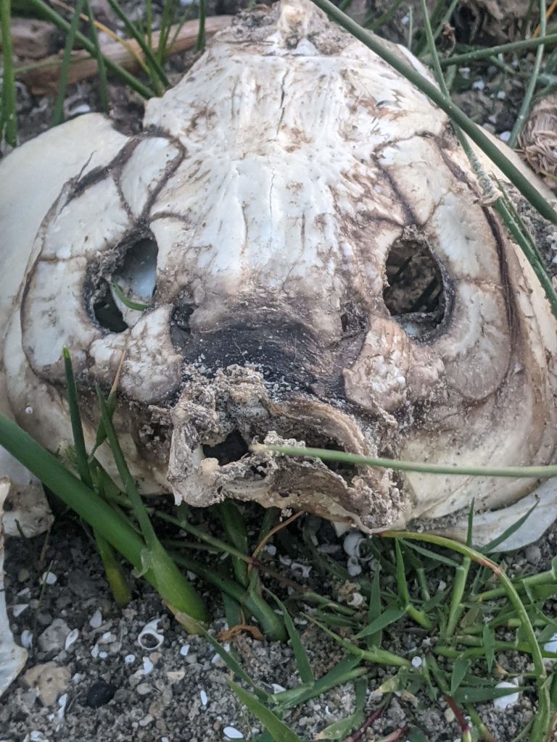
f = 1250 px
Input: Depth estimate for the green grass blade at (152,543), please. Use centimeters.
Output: 29.2 centimetres
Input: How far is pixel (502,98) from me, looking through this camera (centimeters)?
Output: 44.8 centimetres
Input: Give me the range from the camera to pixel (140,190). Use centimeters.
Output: 30.9 centimetres
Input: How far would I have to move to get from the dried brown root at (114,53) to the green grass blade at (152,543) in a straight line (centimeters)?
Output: 23.1 centimetres
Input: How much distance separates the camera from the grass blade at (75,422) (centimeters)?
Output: 28.8 centimetres
